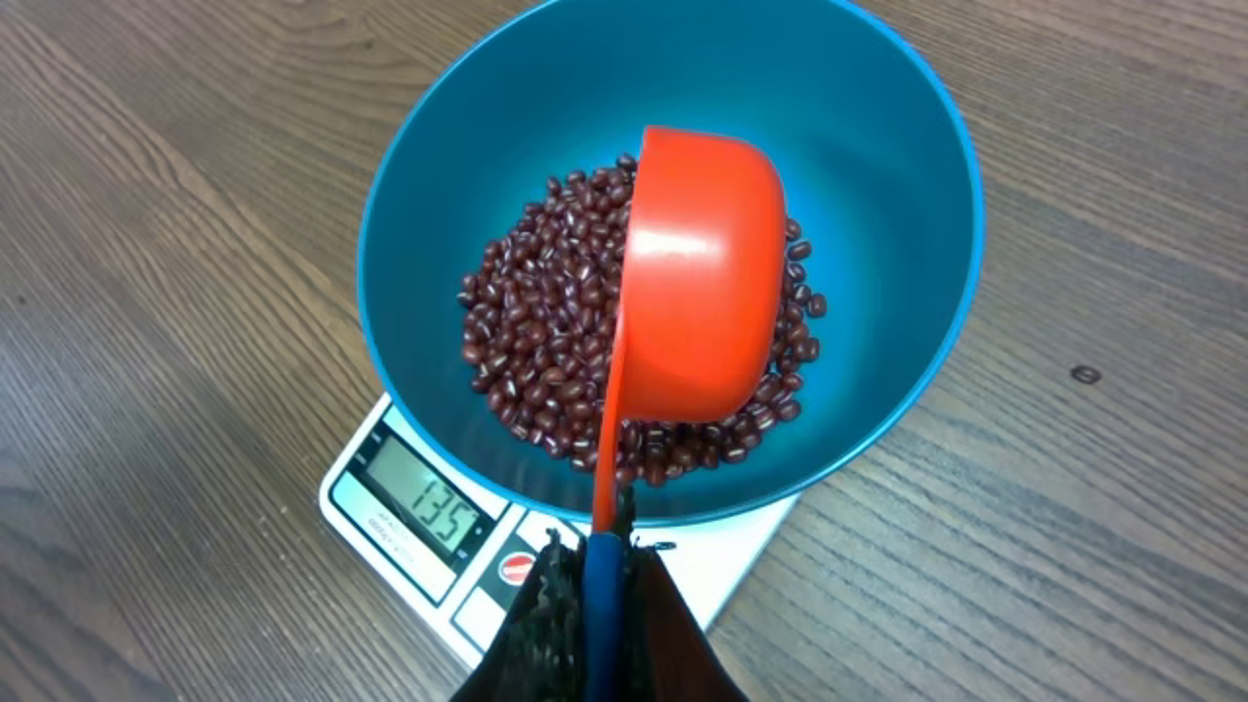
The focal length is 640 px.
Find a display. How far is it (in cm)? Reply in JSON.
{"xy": [443, 513], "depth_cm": 24.3}
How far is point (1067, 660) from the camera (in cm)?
20.5
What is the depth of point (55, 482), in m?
0.30
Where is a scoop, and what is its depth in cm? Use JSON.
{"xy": [704, 246], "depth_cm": 12.2}
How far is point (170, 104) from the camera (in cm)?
37.9
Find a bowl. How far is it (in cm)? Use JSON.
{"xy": [782, 75], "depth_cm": 20.8}
